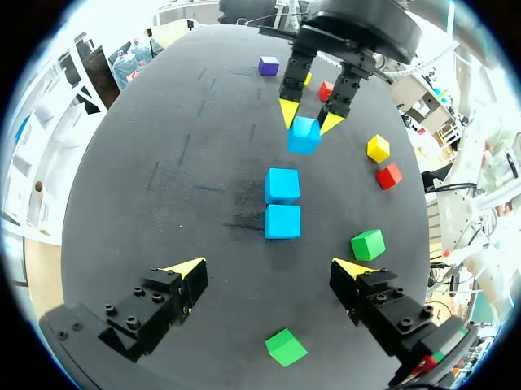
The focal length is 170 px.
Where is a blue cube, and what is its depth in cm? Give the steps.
Location: (281, 217)
Opposite edges: (282, 205), (282, 238)
Apparent size = 238 − 205 = 33 px
Real size ≈ 3.2 cm
Depth = focal length × real size ÷ apparent size = 170 × 3.2 ÷ 33 = 16.5 cm
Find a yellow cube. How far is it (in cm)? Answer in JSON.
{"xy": [378, 149], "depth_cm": 22.5}
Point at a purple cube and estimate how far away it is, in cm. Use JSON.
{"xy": [269, 64], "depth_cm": 24.2}
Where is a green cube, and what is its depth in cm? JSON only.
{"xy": [368, 244], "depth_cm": 16.8}
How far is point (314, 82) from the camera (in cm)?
28.8
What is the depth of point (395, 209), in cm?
22.8
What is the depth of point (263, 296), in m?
0.161
